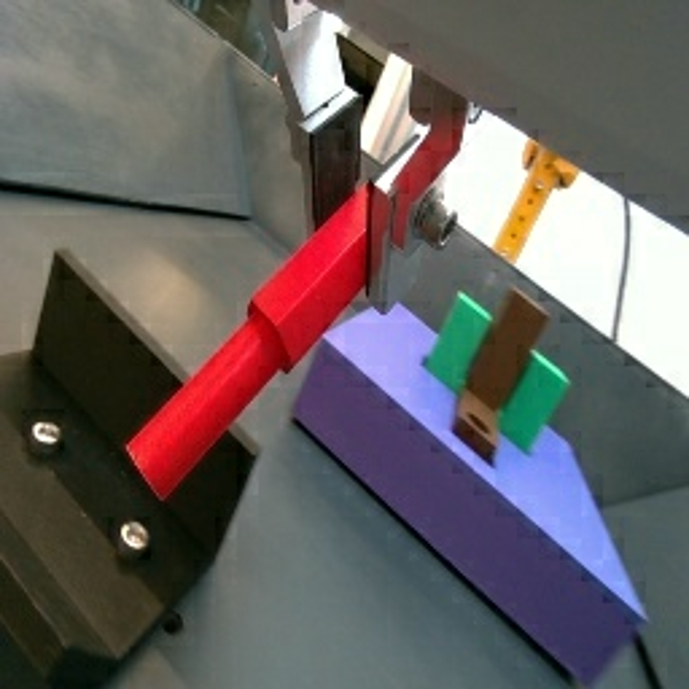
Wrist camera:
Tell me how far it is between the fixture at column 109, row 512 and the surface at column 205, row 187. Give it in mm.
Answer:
416 mm
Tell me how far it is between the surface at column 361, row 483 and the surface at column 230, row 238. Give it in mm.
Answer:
313 mm
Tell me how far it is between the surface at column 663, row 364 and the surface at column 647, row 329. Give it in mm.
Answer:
69 mm
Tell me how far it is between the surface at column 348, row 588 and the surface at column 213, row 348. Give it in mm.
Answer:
164 mm
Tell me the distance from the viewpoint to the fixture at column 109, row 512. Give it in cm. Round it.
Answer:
17 cm
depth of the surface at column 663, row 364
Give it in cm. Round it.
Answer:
91 cm
